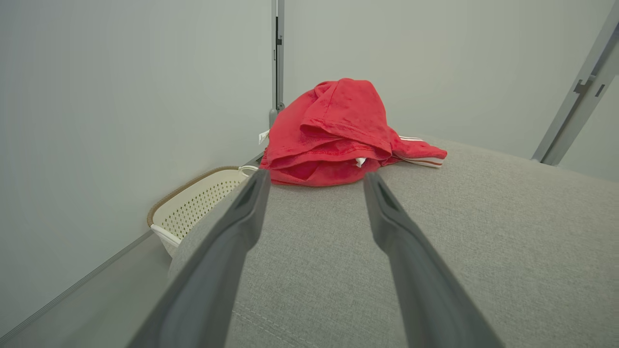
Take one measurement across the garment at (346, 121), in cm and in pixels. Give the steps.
Real size: about 14.4 cm
Edges: (339, 80), (357, 181)
Size in pixels = sqrt((357 - 339)^2 + (181 - 80)^2) = 103 px
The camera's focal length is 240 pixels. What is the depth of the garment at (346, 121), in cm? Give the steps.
Distance = focal length * real size / size in pixels = 240 * 14.4 / 103 = 33.6 cm
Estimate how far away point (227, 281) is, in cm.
6.6
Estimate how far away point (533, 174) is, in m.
0.394
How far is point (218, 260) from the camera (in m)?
0.064
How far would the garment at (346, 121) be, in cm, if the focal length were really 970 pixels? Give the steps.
Distance = focal length * real size / size in pixels = 970 * 14.4 / 103 = 135.6 cm
